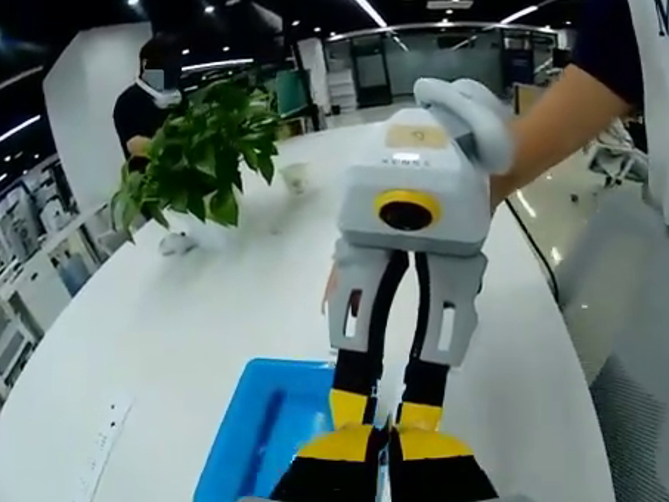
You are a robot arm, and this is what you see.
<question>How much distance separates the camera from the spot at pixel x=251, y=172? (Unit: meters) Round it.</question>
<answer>1.21</answer>
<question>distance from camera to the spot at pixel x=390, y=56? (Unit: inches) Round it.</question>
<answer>209</answer>
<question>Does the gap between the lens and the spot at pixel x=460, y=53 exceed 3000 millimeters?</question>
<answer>Yes.</answer>
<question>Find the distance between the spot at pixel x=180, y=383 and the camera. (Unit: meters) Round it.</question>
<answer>0.36</answer>
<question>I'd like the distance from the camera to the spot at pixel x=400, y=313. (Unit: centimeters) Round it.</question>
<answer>38</answer>
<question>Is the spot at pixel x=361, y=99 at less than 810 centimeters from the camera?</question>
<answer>Yes.</answer>
